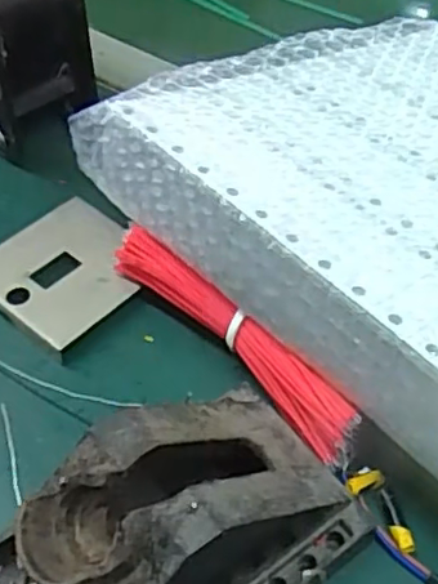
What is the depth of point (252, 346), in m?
0.29
